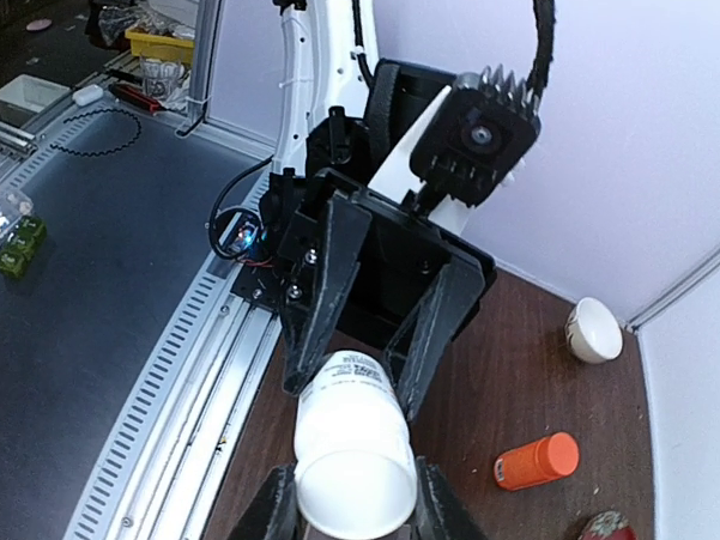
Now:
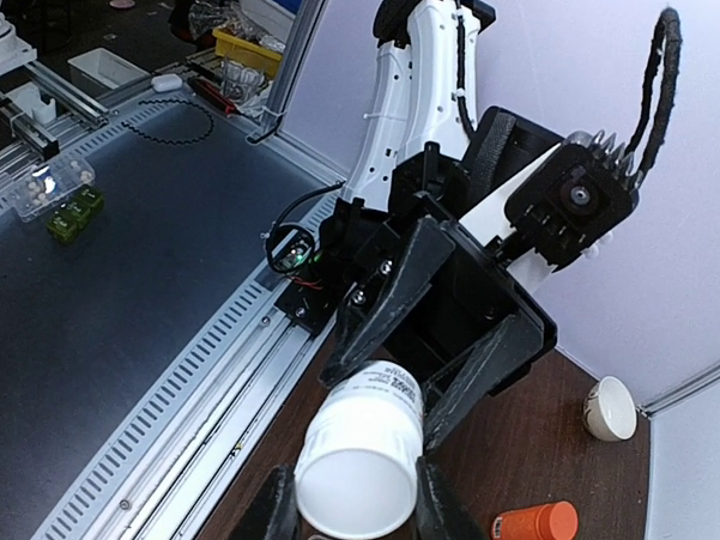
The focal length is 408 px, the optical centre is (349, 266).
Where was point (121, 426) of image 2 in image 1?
[106, 446]
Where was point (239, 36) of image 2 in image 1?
[151, 32]
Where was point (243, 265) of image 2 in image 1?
[193, 259]
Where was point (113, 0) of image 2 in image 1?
[29, 24]
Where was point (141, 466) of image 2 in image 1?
[134, 480]
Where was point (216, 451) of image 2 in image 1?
[202, 450]
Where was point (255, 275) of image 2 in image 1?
[207, 267]
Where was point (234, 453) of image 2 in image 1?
[220, 447]
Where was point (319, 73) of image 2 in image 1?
[234, 52]
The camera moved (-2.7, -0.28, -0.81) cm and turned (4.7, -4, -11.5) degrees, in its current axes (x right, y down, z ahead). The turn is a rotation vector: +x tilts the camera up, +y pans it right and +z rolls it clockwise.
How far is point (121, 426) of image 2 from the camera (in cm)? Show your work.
Match in image 1: (106, 446)
Lens distortion: too large to triangulate
Depth by eye ≈ 35.3 cm
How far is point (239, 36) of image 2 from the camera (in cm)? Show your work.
Match in image 1: (151, 32)
Lens distortion: too large to triangulate
Depth by eye ≈ 76.0 cm
